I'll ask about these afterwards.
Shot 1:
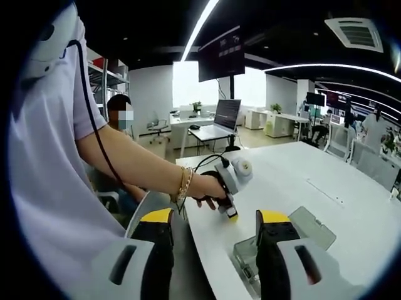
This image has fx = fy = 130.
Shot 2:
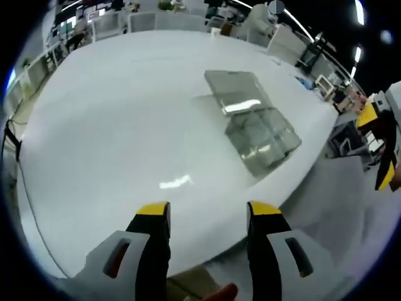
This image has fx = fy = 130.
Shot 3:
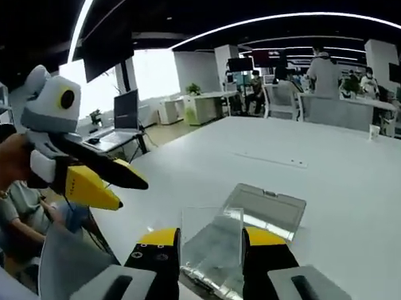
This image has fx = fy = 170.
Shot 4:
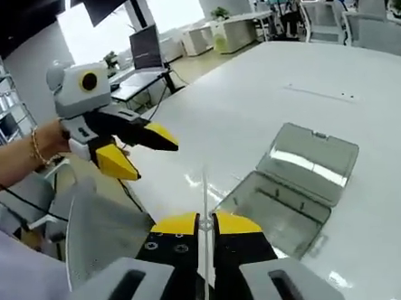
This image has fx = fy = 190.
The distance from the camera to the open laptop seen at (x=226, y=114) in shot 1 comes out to 3 ft.
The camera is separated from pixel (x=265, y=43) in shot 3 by 17 ft.
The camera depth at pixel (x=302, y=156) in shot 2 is 1 ft.
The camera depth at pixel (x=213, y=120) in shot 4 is 2 ft.
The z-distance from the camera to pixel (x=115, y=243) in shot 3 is 1 ft.
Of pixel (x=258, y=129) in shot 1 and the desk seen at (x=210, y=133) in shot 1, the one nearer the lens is the desk seen at (x=210, y=133) in shot 1.
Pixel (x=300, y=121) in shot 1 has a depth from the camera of 10 ft.
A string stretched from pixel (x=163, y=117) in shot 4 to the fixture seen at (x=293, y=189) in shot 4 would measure 2 ft.
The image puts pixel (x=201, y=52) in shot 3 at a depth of 20 ft.
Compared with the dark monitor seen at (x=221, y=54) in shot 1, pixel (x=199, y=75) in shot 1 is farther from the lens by 1 ft.
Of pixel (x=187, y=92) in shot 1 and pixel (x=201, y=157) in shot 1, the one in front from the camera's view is pixel (x=201, y=157) in shot 1.
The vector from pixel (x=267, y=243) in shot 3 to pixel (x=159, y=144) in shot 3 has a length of 11 ft.
